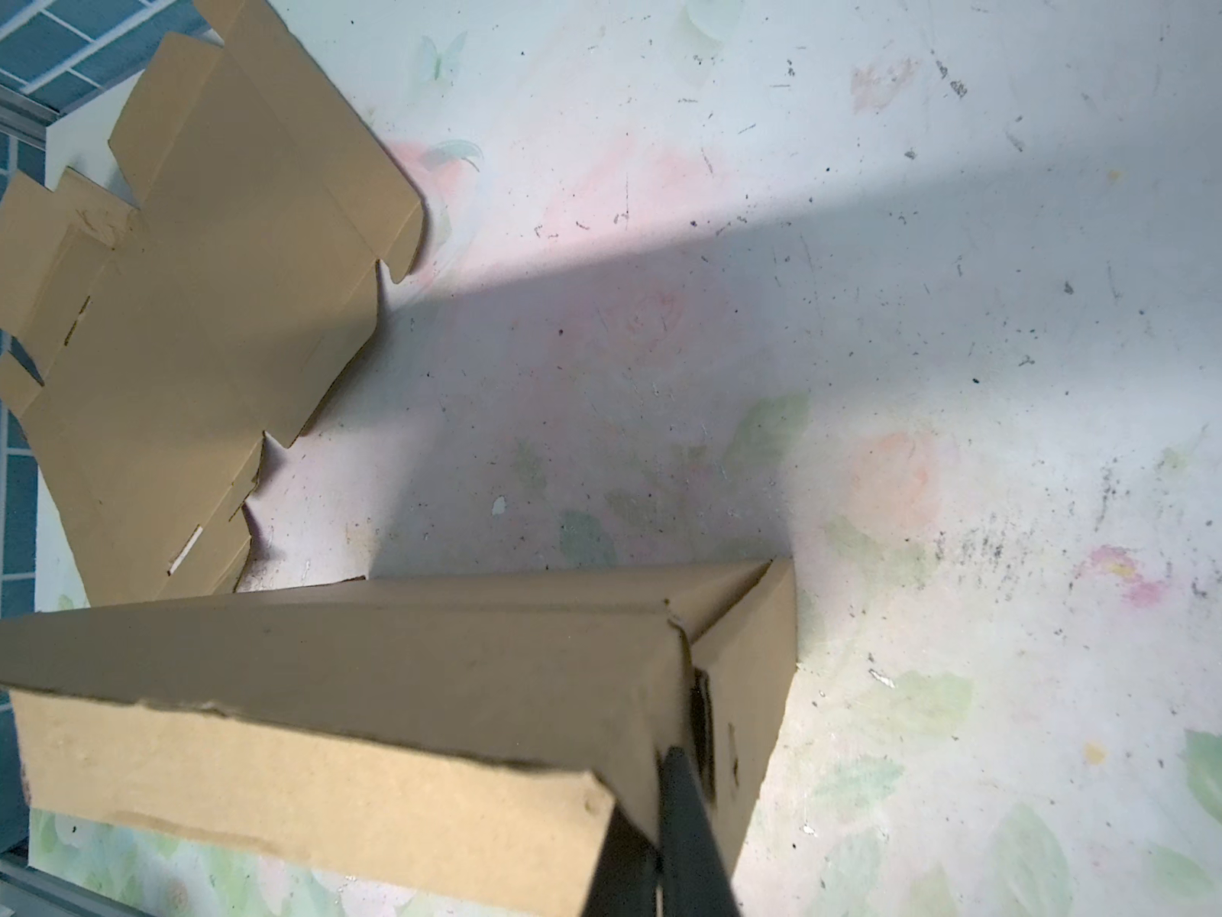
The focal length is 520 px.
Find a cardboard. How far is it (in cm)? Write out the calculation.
Pixel: (189, 310)
Edges: (55, 500), (302, 51)
Span in pixels = sqrt((302 - 55)^2 + (500 - 51)^2) = 512 px
Physical span ≈ 45.9 cm
Depth = focal length * physical span / span in pixels = 520 * 45.9 / 512 = 46.6 cm
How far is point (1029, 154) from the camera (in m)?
0.230
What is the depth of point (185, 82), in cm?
44.4
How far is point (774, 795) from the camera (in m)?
0.257
